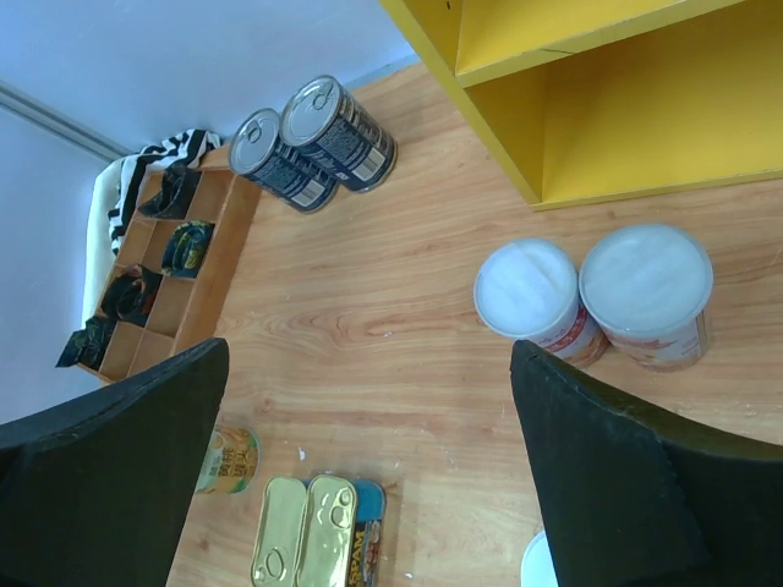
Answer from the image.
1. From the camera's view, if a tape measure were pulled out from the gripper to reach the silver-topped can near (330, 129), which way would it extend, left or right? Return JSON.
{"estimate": "left"}
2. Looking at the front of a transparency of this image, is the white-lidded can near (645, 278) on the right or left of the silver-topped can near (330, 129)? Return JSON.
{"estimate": "right"}
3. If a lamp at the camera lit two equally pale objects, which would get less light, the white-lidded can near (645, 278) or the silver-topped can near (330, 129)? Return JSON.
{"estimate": "the silver-topped can"}
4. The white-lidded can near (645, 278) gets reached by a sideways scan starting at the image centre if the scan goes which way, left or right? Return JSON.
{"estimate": "right"}
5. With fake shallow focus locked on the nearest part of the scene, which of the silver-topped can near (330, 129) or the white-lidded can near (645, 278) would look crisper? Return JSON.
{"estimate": "the white-lidded can"}
